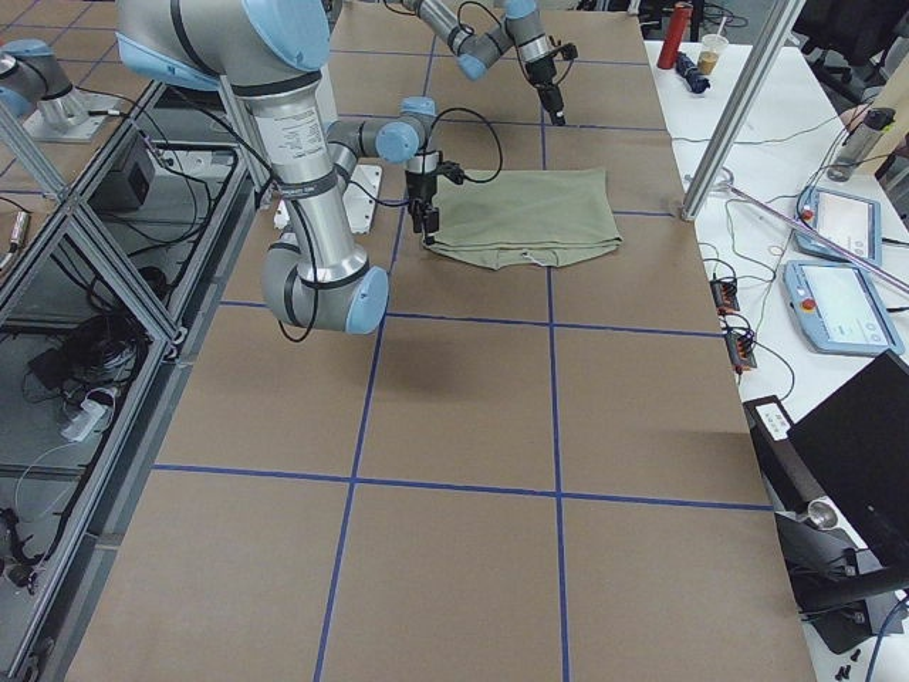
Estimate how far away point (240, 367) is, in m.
1.164
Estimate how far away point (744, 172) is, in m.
1.721
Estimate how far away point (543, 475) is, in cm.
102.8
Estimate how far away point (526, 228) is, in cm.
141.4
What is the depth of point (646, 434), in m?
1.080
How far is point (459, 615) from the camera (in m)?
0.885
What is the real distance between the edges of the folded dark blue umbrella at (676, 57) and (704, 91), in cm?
20.8
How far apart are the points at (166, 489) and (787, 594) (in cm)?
114.2
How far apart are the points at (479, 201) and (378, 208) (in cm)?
28.1
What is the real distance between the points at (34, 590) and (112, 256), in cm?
104.0
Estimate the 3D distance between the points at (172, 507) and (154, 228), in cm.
187.2
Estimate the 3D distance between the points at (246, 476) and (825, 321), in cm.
141.6
